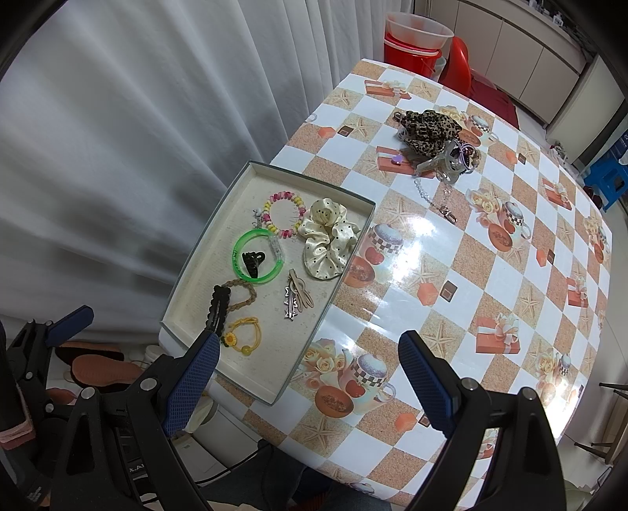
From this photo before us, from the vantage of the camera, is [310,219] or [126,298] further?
[126,298]

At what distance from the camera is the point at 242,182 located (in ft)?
1.198

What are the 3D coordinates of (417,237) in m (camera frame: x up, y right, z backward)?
(0.044, 0.157, -0.315)

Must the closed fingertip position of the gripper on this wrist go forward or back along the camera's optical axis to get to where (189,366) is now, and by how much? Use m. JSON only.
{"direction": "back", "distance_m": 0.048}

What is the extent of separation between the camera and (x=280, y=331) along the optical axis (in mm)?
314

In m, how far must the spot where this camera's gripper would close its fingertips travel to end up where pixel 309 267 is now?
0.184

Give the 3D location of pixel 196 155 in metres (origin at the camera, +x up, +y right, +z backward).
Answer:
(0.271, -0.266, -0.492)

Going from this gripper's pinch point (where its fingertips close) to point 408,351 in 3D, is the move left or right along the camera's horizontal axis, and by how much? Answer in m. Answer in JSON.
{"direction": "right", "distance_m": 0.045}

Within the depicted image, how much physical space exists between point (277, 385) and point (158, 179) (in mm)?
520

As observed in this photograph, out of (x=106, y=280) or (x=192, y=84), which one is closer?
(x=192, y=84)

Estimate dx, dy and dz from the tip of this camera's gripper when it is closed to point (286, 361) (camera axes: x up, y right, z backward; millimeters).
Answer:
(-86, -28, -175)

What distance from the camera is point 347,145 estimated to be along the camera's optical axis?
0.368m

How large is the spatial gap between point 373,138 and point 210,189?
45.9cm

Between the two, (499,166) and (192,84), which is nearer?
(499,166)

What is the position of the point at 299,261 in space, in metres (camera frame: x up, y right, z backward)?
(0.010, -0.011, -0.330)

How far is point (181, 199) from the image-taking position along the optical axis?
1.918 feet

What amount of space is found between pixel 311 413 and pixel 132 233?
1.667 feet

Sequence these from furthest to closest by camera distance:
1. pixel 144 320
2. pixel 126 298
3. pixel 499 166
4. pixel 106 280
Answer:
pixel 144 320 → pixel 126 298 → pixel 106 280 → pixel 499 166

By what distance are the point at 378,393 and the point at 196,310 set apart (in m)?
0.290

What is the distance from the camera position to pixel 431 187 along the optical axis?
1.075 ft

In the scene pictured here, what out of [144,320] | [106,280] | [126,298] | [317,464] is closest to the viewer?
[317,464]

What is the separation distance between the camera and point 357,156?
360mm

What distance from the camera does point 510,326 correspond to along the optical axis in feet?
0.855

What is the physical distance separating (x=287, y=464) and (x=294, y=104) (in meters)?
0.986

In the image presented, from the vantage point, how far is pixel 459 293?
0.288 m

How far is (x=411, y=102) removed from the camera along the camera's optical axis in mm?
369

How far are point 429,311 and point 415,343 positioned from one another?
9.10 inches
